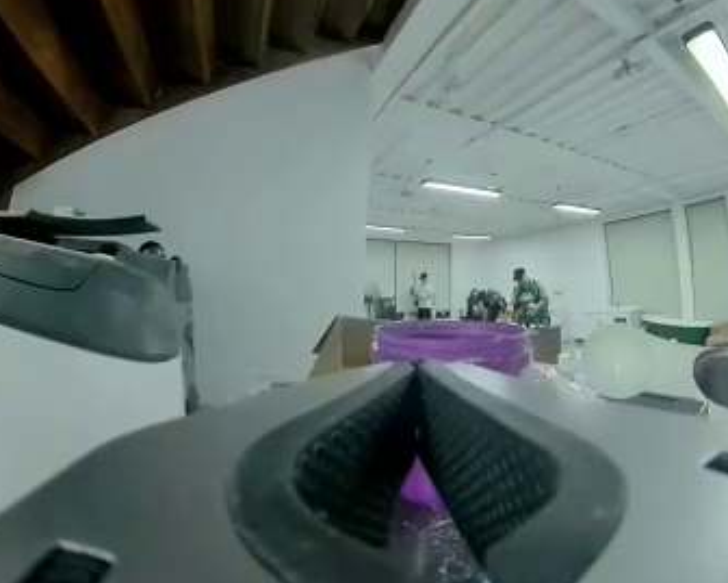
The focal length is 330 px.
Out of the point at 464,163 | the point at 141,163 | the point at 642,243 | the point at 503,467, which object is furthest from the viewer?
the point at 642,243

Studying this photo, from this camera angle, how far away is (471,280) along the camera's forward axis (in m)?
5.514

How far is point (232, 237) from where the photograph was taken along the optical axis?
4.925ft

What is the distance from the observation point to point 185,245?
1422 millimetres

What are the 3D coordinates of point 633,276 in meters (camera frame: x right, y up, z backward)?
(4.173, 0.015, -4.160)

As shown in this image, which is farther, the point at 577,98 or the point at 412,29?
the point at 577,98

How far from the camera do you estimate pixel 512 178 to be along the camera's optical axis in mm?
3771

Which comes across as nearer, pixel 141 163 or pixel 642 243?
pixel 141 163

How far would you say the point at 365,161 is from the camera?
174.3cm

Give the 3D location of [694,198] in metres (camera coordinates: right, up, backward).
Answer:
(4.713, 1.040, -3.166)

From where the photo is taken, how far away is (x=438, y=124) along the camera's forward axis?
2624mm

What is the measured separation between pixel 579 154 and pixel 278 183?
331.7 cm

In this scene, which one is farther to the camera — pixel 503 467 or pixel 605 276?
pixel 605 276

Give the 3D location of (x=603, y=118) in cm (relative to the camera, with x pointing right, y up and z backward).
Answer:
(222.4, 151.2, -223.5)

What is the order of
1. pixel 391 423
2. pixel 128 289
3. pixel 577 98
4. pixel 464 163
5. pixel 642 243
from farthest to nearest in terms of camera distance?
pixel 642 243, pixel 464 163, pixel 577 98, pixel 128 289, pixel 391 423

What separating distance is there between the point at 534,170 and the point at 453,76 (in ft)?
6.946

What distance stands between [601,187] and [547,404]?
16.989ft

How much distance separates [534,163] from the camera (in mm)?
3307

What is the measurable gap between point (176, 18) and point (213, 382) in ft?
4.989

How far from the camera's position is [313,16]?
44.40 inches

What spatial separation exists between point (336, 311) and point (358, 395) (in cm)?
169.2

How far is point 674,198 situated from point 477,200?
3.010 m

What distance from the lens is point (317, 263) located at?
1700 mm
